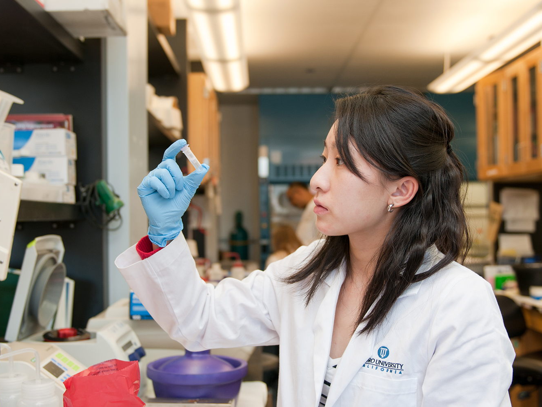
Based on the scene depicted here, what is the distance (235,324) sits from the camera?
3.80 feet

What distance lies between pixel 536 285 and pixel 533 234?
123 centimetres

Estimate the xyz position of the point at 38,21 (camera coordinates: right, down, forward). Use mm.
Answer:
(-637, -499, 1251)

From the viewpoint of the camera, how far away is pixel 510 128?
3.60m

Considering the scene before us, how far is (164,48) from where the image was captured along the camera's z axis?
8.49ft

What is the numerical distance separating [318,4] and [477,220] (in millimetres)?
3100

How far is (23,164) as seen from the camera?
1.49 m

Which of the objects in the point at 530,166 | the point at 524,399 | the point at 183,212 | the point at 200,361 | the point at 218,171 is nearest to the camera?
the point at 183,212

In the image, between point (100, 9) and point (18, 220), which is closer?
point (18, 220)

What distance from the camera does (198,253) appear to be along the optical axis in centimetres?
431

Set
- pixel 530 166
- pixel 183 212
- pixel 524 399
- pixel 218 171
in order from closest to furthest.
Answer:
pixel 183 212
pixel 524 399
pixel 530 166
pixel 218 171

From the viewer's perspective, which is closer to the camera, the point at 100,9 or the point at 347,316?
the point at 347,316

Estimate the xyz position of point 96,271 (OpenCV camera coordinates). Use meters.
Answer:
(-0.65, 0.25, 1.70)

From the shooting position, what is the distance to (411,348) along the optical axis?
95 centimetres

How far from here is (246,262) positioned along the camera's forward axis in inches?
201

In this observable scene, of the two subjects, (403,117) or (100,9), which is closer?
(403,117)

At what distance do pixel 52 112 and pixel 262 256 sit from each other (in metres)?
3.89

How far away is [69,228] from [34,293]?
380mm

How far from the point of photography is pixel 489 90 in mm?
3895

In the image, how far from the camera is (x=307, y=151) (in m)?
5.44

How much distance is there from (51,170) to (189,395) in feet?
2.81

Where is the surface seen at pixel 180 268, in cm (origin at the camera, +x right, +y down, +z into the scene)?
(-20, 14, 100)

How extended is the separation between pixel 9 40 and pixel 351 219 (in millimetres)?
1168
